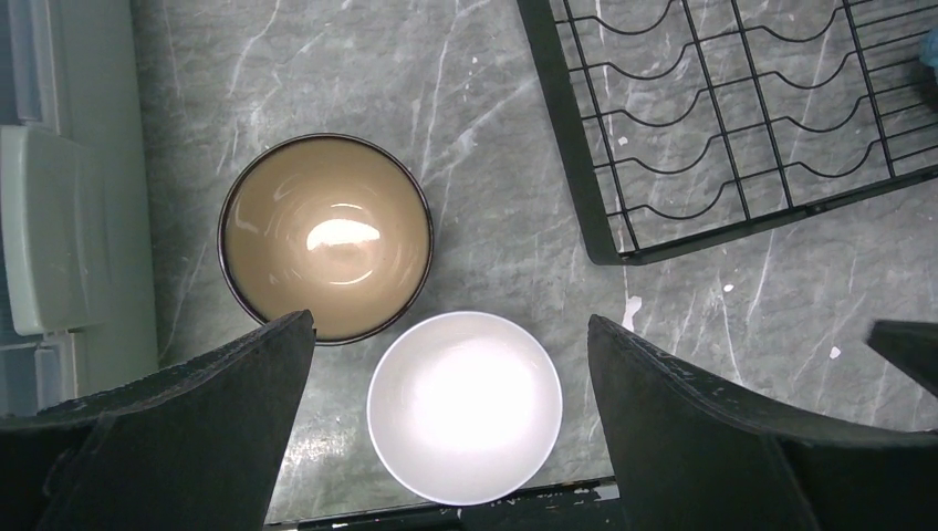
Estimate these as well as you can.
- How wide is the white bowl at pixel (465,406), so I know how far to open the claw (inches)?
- 4.6 in
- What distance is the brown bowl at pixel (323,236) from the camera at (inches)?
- 13.0 in
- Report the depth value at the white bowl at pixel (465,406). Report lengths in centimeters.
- 34.2 cm
